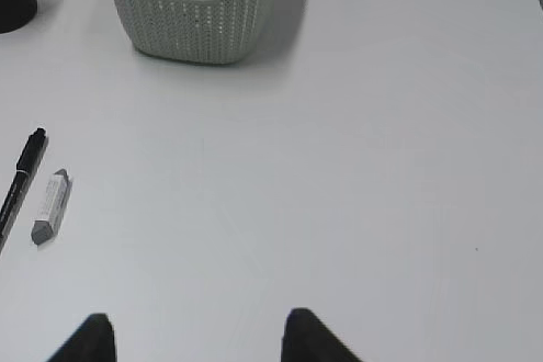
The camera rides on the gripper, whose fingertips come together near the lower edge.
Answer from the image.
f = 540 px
### Give the end-effector-frame move to the pen holder at [190, 30], all three parts.
left 0.0 inches, up 1.8 inches, forward 16.0 inches

